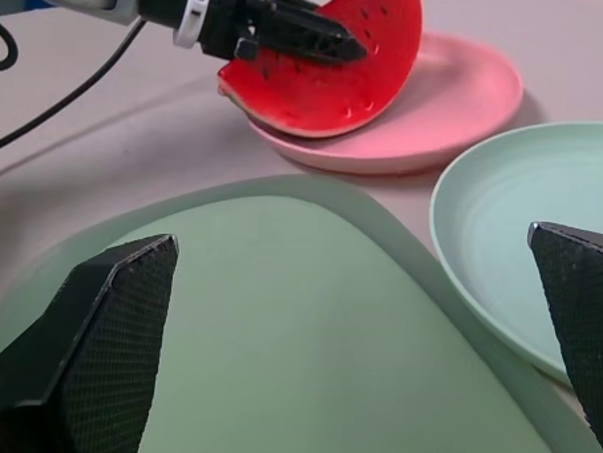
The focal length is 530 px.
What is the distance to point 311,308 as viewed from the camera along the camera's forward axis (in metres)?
0.246

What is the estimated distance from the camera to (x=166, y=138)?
37.6 cm

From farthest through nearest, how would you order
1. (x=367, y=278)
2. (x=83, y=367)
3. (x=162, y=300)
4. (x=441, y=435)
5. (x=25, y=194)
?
(x=25, y=194) → (x=367, y=278) → (x=441, y=435) → (x=162, y=300) → (x=83, y=367)

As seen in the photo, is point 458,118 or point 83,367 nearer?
point 83,367

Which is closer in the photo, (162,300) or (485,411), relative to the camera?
(162,300)

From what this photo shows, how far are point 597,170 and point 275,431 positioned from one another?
0.233 m

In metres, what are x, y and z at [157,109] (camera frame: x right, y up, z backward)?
(-0.114, 0.093, -0.412)

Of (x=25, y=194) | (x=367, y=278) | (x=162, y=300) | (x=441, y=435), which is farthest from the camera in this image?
(x=25, y=194)

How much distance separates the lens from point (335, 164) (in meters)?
0.321

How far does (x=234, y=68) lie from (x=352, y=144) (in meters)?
0.090

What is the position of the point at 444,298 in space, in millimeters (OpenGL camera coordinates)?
(66, -33, -244)

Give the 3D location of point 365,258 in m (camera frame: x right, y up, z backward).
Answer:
(0.033, -0.016, -0.267)

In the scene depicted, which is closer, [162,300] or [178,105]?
[162,300]

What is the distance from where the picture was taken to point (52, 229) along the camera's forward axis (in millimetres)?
307

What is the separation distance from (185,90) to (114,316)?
38.9 centimetres

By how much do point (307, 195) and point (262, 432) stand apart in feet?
0.490

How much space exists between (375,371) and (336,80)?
8.22 inches

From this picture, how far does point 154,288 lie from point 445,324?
0.171 m

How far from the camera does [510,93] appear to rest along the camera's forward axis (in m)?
0.357

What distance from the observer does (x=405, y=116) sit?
36.5 cm

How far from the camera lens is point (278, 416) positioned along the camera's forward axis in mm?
206

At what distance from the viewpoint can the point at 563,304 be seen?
90mm

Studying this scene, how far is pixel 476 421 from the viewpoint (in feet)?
0.644
